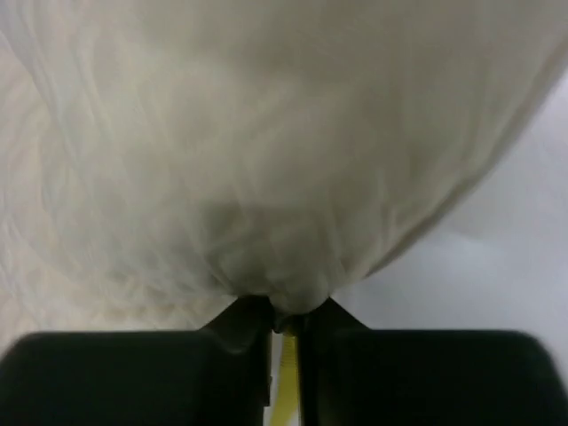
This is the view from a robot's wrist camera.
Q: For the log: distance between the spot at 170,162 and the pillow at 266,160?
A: ~44 mm
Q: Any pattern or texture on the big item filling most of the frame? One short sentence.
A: It has a quilted texture of raised, crisscrossing lines.
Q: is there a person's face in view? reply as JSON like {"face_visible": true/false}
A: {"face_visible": false}
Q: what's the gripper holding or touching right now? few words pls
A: pale quilted fabric
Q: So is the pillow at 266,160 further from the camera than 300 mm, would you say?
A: No
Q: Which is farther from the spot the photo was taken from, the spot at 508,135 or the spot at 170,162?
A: The spot at 170,162
